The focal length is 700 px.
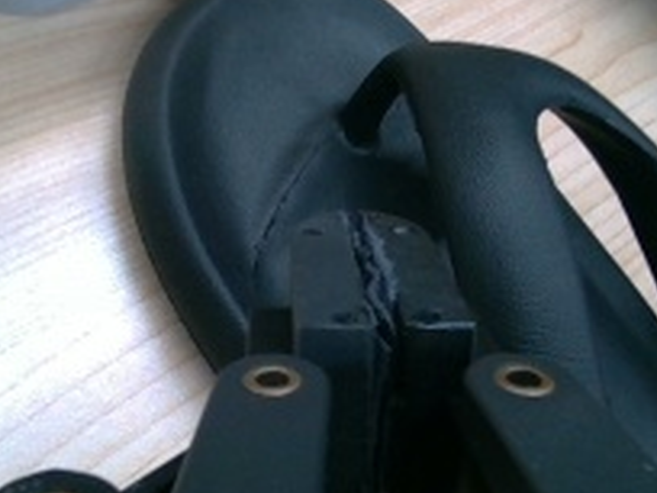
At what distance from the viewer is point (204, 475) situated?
60 mm

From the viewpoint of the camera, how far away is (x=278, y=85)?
18.8 cm

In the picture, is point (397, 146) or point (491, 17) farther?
point (491, 17)

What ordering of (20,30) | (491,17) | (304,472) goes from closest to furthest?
(304,472) < (20,30) < (491,17)

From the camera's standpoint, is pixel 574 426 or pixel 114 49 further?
pixel 114 49

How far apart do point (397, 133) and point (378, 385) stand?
0.403ft

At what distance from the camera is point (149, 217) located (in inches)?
6.44

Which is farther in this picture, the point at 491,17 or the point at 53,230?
the point at 491,17

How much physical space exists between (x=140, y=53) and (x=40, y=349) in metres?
0.08

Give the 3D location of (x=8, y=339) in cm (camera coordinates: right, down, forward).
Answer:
(-7.2, 2.1, 15.2)

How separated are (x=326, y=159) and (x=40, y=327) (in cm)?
8.3

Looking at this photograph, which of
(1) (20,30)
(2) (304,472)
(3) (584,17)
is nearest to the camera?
(2) (304,472)

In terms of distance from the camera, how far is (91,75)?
0.608ft

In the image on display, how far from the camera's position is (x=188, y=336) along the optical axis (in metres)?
0.17

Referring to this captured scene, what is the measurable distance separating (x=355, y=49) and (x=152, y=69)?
60mm

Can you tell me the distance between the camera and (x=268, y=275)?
0.17m

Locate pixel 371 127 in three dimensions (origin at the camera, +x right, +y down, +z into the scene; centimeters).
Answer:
(1.1, -3.2, 19.0)

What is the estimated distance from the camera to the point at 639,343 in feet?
0.63

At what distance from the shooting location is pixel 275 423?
0.221ft

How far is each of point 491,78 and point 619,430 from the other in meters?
0.11

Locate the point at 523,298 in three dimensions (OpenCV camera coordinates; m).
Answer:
(0.038, 0.010, 0.142)

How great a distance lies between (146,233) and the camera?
0.541 ft
